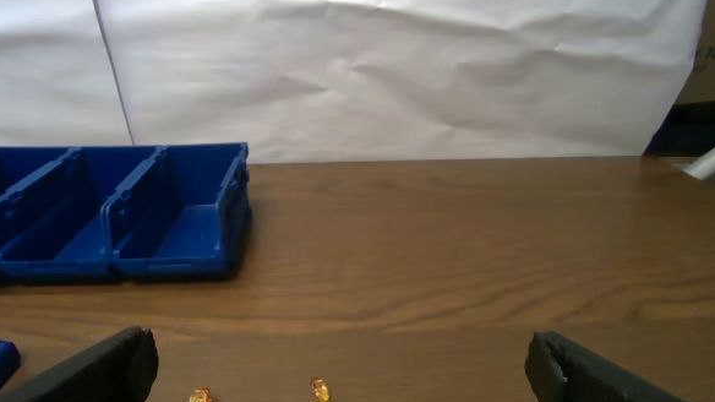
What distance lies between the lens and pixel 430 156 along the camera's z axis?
0.625m

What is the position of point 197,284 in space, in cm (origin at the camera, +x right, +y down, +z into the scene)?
(-14.9, 7.8, 36.8)

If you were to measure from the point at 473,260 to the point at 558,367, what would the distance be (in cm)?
32.9

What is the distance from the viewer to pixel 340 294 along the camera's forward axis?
14.20 inches

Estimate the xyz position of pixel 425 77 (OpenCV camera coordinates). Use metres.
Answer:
(0.095, -0.172, 0.567)

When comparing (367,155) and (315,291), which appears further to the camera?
(367,155)

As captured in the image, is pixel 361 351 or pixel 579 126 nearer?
pixel 361 351

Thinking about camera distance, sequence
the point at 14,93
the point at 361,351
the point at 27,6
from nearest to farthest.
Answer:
the point at 361,351 → the point at 27,6 → the point at 14,93

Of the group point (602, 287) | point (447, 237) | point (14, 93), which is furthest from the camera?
point (14, 93)

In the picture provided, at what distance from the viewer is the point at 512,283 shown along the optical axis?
37.7 centimetres

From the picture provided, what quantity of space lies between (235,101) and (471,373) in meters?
0.458

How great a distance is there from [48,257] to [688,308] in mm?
596

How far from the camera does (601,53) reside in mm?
570

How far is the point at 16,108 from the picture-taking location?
54.5 centimetres

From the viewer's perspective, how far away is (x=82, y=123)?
560 millimetres

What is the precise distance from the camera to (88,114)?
0.555 metres

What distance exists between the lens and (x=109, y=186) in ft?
1.553

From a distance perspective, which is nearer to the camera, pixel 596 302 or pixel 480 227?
pixel 596 302

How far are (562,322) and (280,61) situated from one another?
17.72 inches

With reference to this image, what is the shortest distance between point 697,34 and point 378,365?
637mm

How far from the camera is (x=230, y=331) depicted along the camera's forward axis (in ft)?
1.046

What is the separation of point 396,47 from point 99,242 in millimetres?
433

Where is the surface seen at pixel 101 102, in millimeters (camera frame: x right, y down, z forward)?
(-358, -138, 548)
